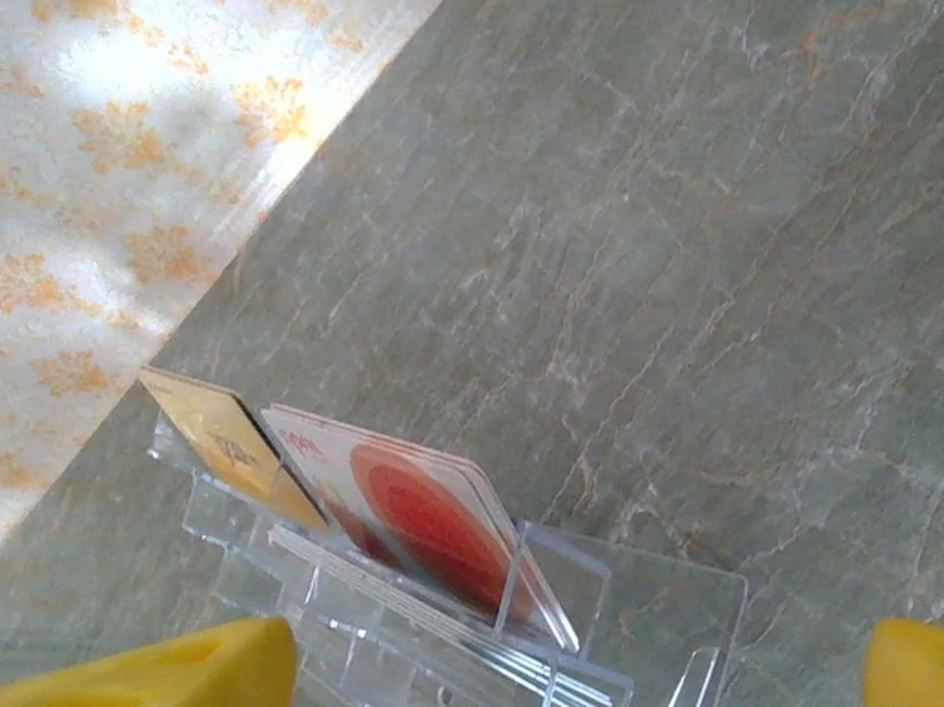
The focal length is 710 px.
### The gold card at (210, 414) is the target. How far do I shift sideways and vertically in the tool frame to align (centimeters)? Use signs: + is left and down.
(+11.6, +3.3)

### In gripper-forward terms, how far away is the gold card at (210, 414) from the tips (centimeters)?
12.7

